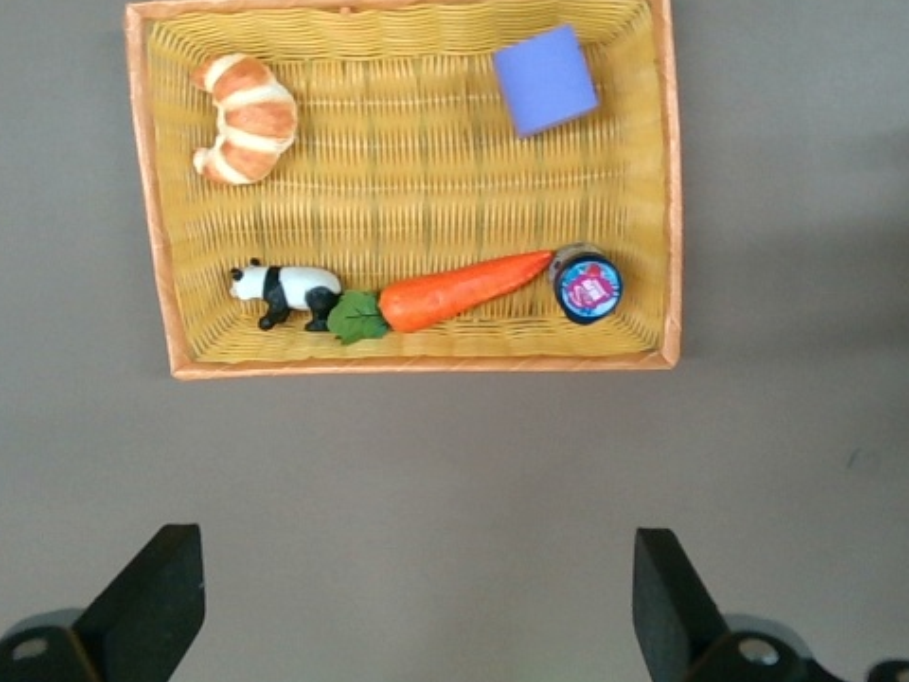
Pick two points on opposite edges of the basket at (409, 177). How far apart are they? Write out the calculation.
Real size: about 39.8 cm
Edges: (144, 196), (679, 170)
Size in pixels = sqrt((679 - 144)^2 + (196 - 170)^2) = 536 px
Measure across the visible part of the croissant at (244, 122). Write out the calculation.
Real size: about 9.5 cm
Edges: (243, 55), (246, 182)
Size in pixels = sqrt((246 - 243)^2 + (182 - 55)^2) = 127 px
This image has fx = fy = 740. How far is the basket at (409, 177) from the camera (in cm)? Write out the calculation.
Distance from the camera = focal length * real size / size in pixels = 740 * 39.8 / 536 = 54.9 cm
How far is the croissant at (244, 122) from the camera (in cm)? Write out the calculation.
Distance from the camera = focal length * real size / size in pixels = 740 * 9.5 / 127 = 55.4 cm
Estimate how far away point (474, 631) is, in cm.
66.1
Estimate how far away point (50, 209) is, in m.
0.619
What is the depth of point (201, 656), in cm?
67.6
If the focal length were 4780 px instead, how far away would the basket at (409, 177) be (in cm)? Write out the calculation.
Distance from the camera = focal length * real size / size in pixels = 4780 * 39.8 / 536 = 354.9 cm
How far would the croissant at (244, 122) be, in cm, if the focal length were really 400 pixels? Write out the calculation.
Distance from the camera = focal length * real size / size in pixels = 400 * 9.5 / 127 = 29.9 cm
